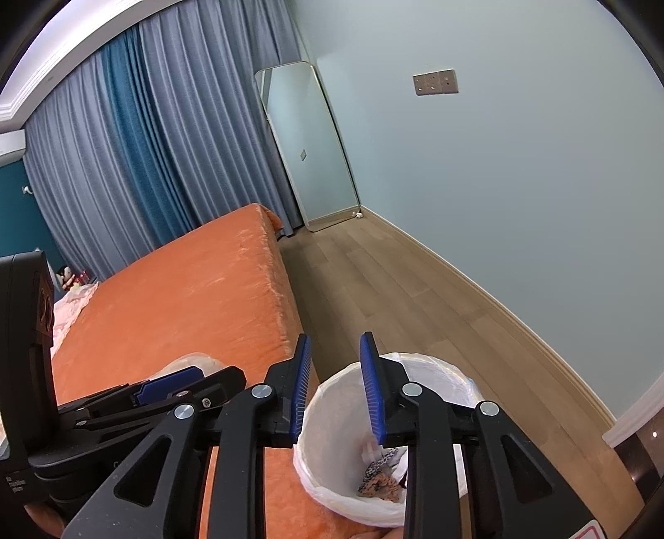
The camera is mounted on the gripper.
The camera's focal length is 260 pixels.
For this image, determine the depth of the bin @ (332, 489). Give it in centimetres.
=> 22.8 centimetres.
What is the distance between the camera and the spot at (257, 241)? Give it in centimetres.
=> 95.0 centimetres.
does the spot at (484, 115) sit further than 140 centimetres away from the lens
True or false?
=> False.
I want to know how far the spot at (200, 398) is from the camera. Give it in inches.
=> 4.2 inches.
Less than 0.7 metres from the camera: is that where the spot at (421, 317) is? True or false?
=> False.
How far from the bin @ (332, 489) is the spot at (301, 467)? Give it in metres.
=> 0.046 metres.
